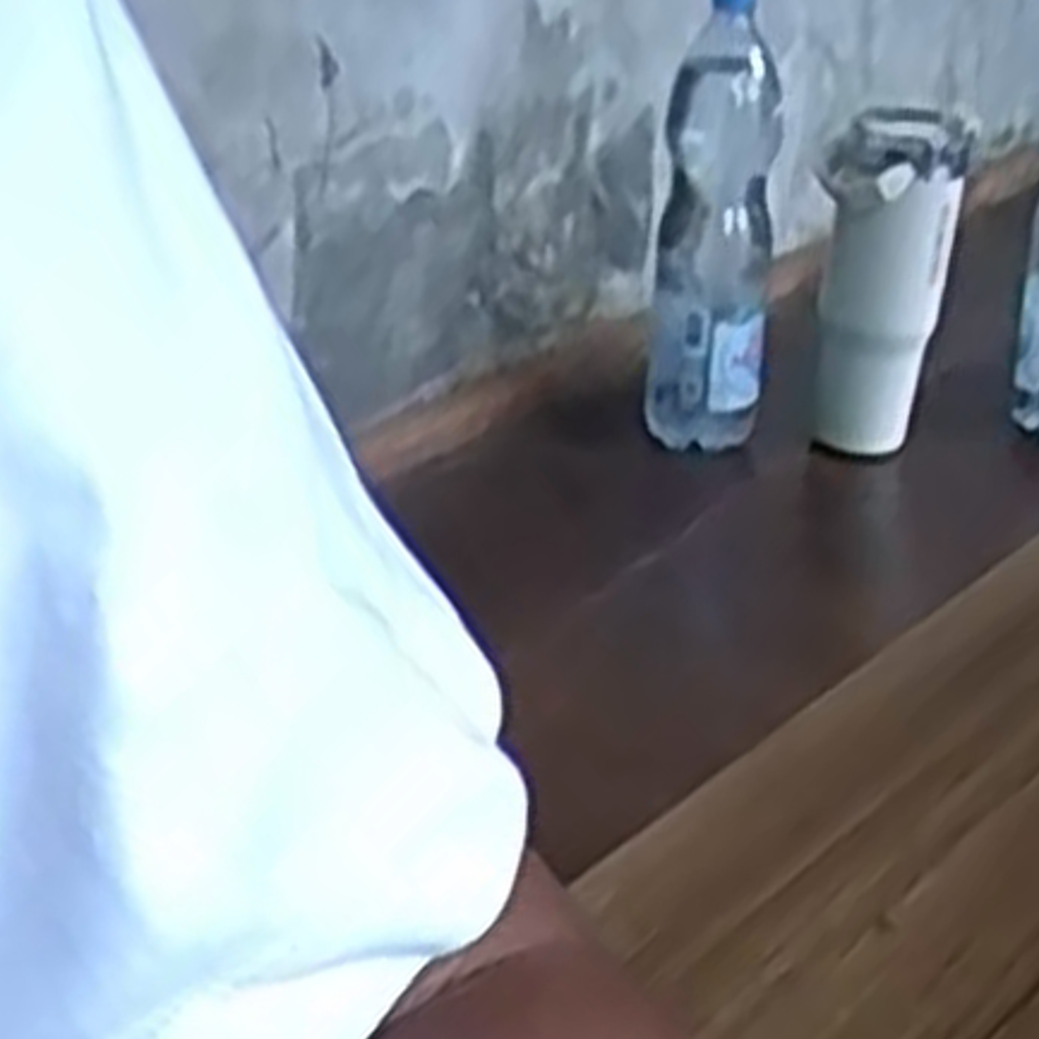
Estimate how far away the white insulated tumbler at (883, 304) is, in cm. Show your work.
Edges: (903, 107), (842, 455)
Real size ≈ 27.1 cm
Apparent size = √((903 − 842)² + (455 − 107)²) = 353 px
Focal length ≈ 1930 px
Depth = focal length × real size ÷ apparent size = 1930 × 27.1 ÷ 353 = 148.2 cm
